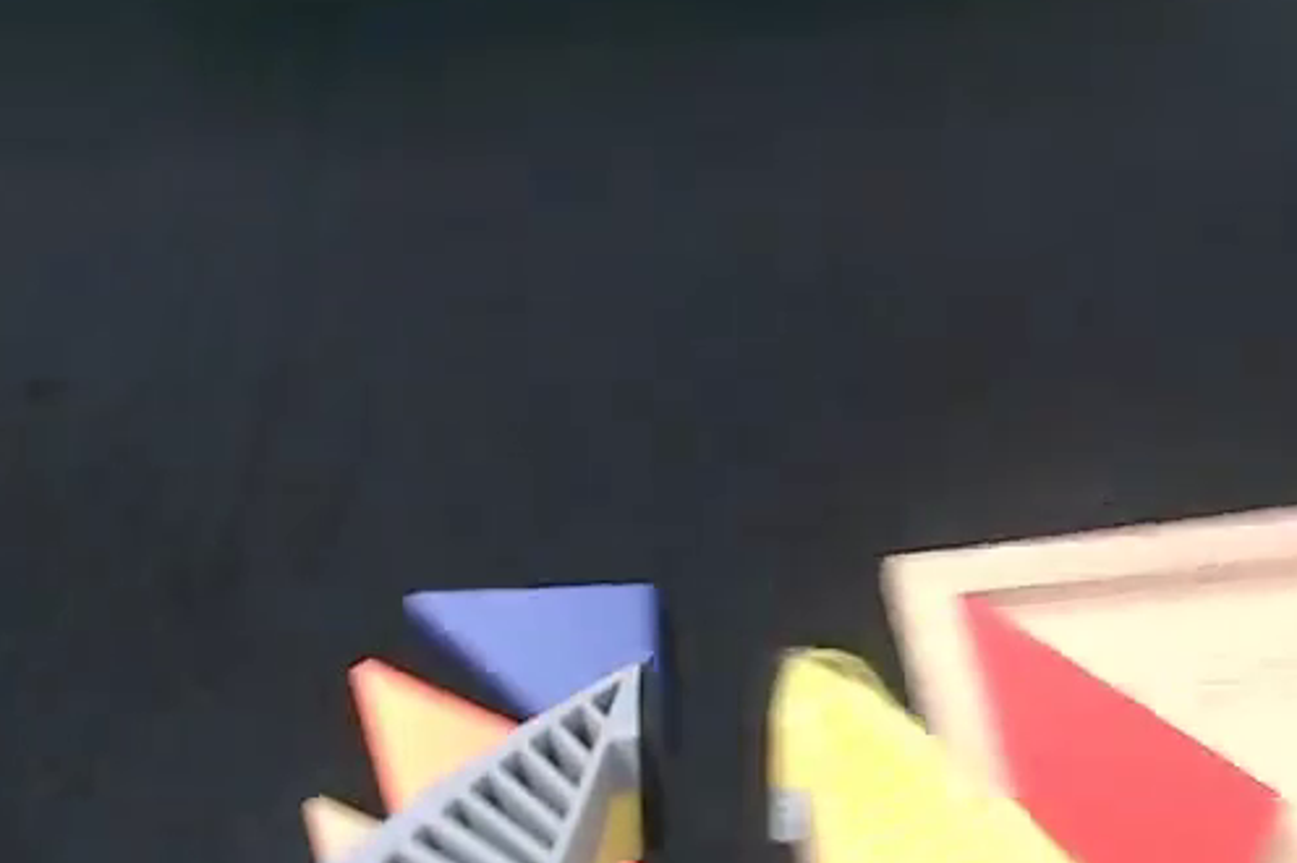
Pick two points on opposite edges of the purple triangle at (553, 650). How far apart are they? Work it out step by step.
Actual size ≈ 4.1 cm
Edge pixels: (450, 655), (659, 646)
Apparent size = √((659 - 450)² + (655 - 646)²) = 209 px
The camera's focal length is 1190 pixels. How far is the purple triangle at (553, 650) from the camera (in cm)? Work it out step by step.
Depth = focal length × actual size / apparent size = 1190 × 4.1 / 209 = 23.3 cm
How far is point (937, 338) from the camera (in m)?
0.278
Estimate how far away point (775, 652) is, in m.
0.231
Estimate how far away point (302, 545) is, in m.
0.239
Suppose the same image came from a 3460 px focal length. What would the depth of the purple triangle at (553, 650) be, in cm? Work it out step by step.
Depth = focal length × actual size / apparent size = 3460 × 4.1 / 209 = 67.9 cm
